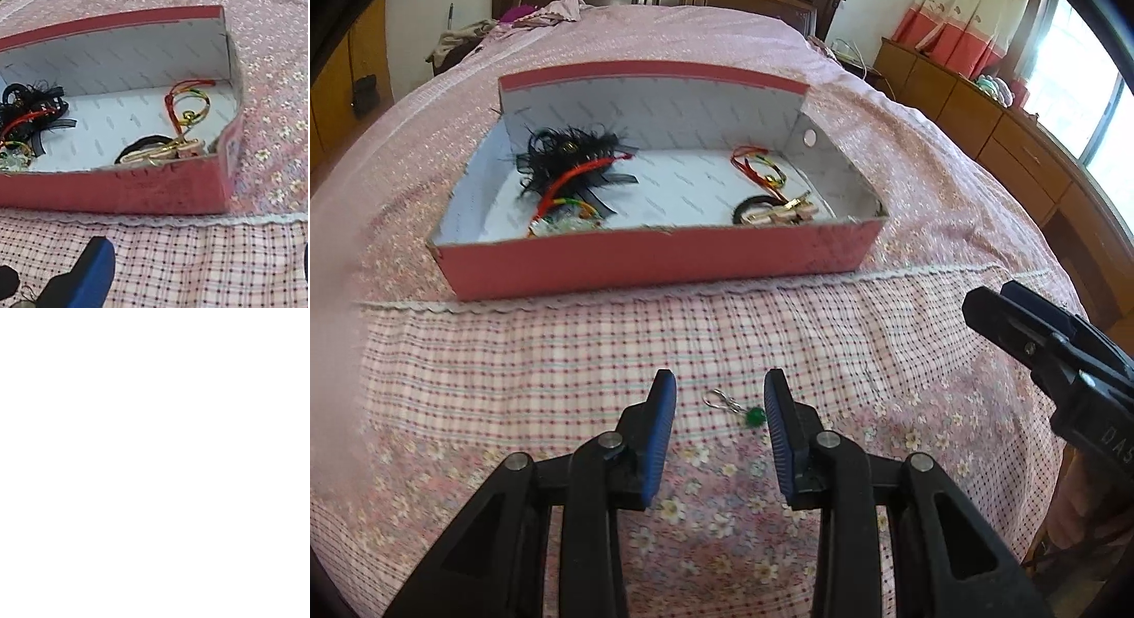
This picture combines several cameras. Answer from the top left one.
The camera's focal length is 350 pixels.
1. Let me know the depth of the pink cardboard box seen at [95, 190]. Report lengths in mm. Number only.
224
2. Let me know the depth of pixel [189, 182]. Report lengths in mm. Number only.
207
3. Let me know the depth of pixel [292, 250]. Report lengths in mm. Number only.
188
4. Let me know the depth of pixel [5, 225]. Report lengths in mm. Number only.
257
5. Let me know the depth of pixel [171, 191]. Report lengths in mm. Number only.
214
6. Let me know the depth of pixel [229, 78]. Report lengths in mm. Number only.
329
